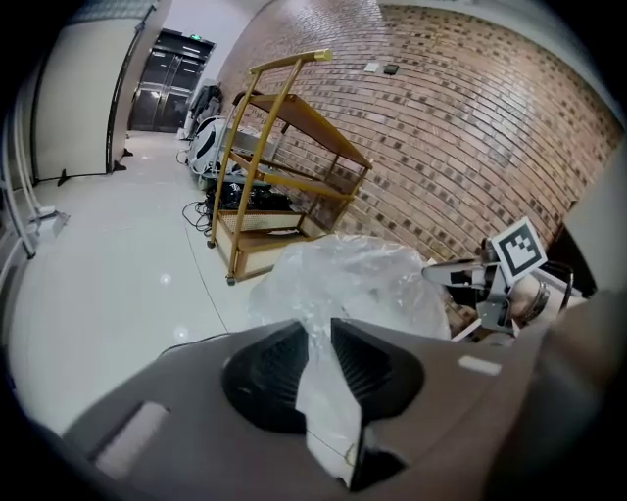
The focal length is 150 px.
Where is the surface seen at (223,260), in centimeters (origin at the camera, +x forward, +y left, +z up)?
(62.1, 43.5, -5.7)

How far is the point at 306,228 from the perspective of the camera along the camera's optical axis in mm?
1088

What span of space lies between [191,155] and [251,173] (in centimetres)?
98.2

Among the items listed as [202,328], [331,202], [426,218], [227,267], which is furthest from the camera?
[331,202]

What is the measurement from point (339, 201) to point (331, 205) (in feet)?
0.22

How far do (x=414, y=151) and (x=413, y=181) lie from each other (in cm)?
17.6

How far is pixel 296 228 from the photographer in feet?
3.68

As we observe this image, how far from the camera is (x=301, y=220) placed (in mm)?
1086

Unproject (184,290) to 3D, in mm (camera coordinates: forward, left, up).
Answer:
(425, 485, -152)

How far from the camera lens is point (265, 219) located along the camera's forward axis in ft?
2.75

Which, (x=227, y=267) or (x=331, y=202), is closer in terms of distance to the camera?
(x=227, y=267)

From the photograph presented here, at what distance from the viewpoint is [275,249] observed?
2.006 ft

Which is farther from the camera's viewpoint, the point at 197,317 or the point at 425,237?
the point at 425,237

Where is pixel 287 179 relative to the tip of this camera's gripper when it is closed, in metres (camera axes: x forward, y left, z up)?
(0.306, 0.098, 0.261)

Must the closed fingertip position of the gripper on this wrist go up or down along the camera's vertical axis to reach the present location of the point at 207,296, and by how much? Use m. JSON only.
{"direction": "down", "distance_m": 0.125}

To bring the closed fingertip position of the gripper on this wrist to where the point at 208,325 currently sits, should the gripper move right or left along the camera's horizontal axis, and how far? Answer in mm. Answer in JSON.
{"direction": "left", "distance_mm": 364}

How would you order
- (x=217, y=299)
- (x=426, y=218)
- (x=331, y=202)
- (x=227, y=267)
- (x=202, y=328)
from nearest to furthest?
1. (x=202, y=328)
2. (x=217, y=299)
3. (x=227, y=267)
4. (x=426, y=218)
5. (x=331, y=202)

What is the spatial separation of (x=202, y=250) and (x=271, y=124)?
2.017ft

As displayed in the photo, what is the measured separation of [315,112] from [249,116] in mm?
1941

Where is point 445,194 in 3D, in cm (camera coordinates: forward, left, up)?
(60.1, -65.8, 28.2)

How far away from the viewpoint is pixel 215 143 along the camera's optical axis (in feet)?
2.54

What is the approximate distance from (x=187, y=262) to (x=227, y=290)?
0.22 m

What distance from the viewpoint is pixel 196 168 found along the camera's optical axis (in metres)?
0.81

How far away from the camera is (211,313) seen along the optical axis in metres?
0.42

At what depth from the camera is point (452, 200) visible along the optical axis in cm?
58.5

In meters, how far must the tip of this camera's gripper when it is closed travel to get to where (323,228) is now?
0.93

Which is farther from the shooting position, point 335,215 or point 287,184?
point 335,215
